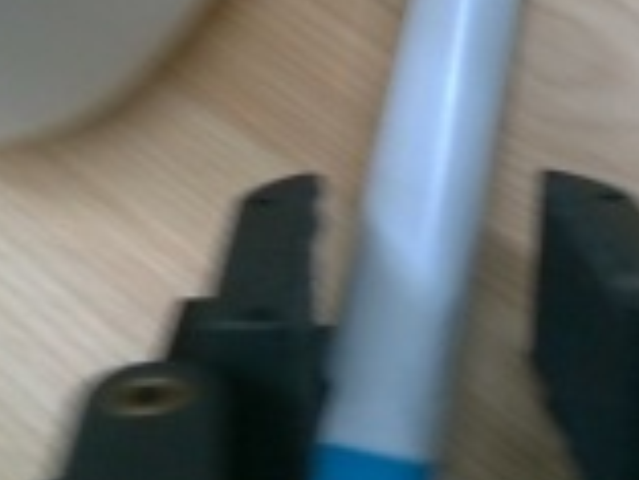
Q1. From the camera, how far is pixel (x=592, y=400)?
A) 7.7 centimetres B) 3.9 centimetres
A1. A

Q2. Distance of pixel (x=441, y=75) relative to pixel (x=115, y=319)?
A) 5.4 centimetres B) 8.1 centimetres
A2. A

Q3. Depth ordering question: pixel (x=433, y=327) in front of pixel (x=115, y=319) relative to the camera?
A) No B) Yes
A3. B

